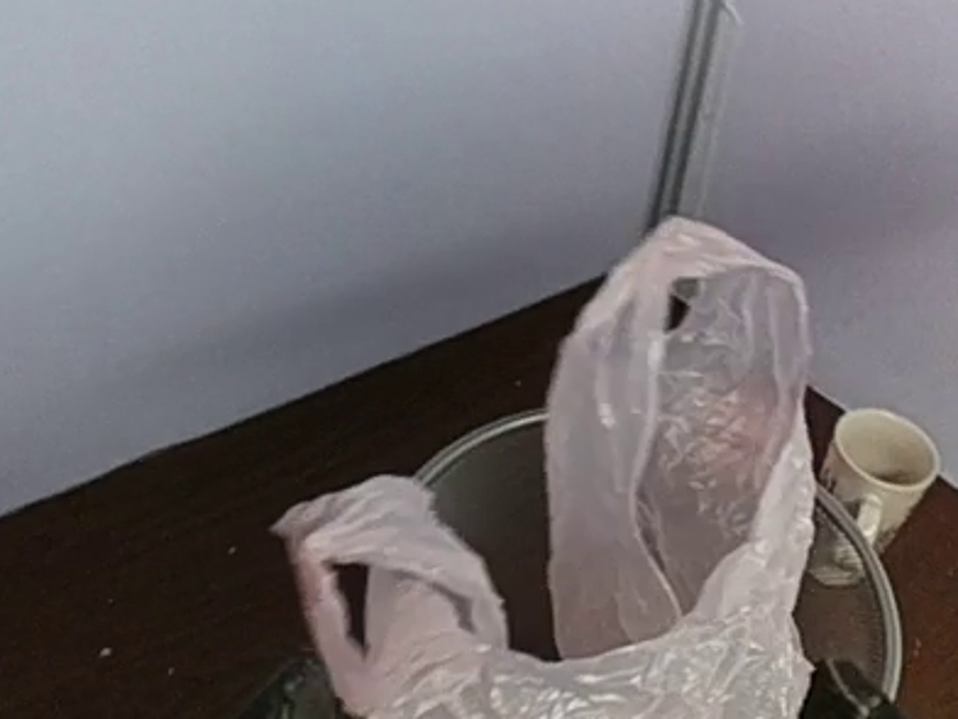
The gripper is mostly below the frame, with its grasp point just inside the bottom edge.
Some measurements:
[INFO] gripper advance to level with the trash bag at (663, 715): 104 mm
[INFO] the trash bag in-plane TCP correction: Right: 32 mm, then down: 148 mm
